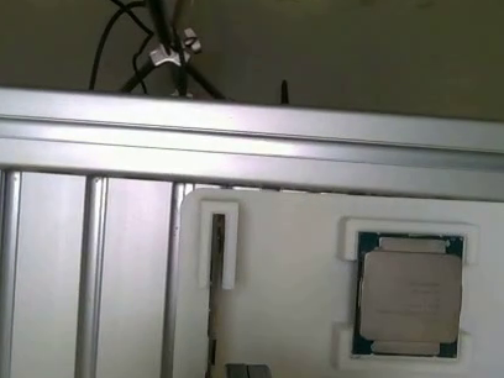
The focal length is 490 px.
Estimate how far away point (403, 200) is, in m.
0.215
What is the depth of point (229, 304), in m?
0.215
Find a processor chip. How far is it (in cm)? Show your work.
Pixel: (408, 306)
Edge pixels: (406, 354), (411, 235)
Apparent size = sqrt((411 - 406)^2 + (354 - 235)^2) = 119 px
Actual size: about 5.0 cm
Depth = focal length * actual size / apparent size = 490 * 5.0 / 119 = 20.6 cm
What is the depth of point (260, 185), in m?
0.222
